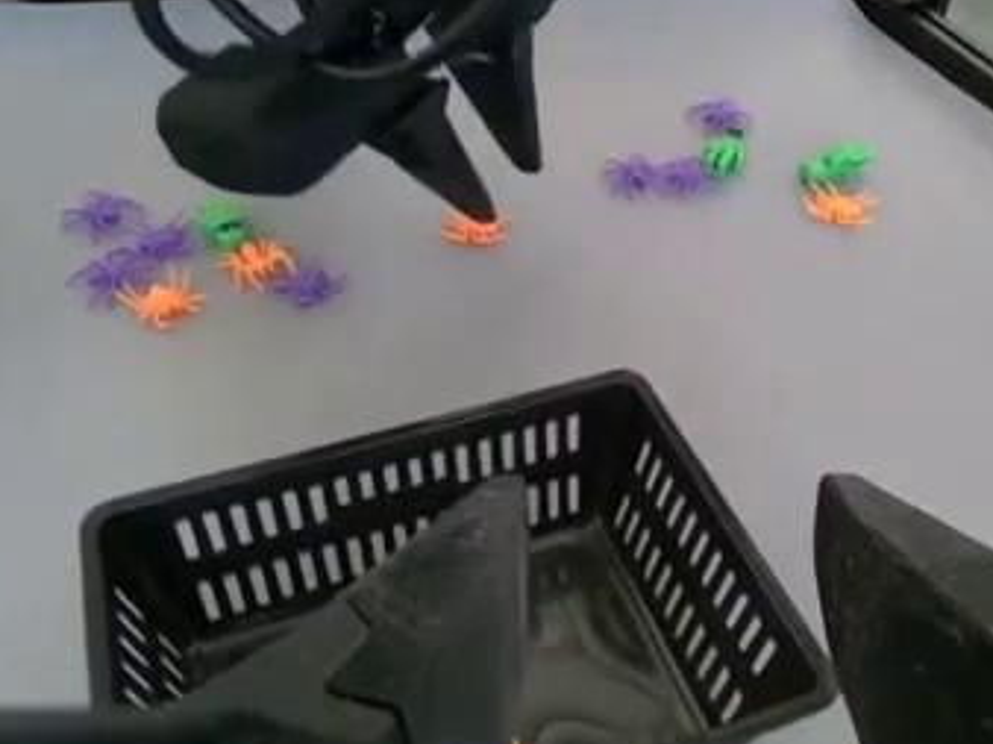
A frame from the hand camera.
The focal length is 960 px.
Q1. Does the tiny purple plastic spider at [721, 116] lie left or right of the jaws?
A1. right

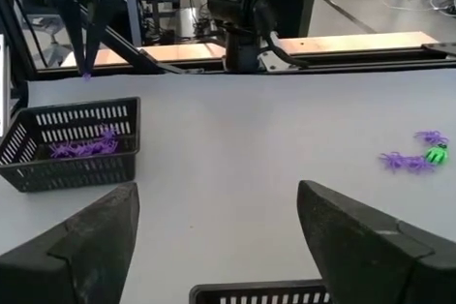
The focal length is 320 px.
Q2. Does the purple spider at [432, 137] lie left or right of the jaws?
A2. right

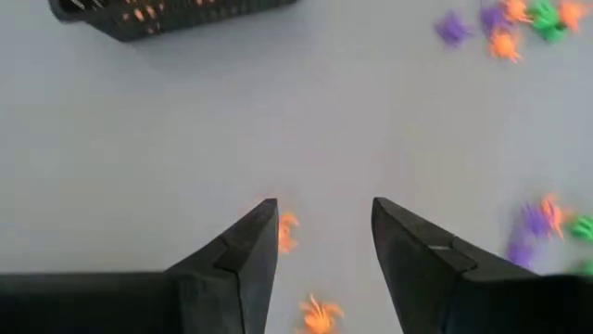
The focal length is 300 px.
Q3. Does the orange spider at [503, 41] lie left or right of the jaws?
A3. right

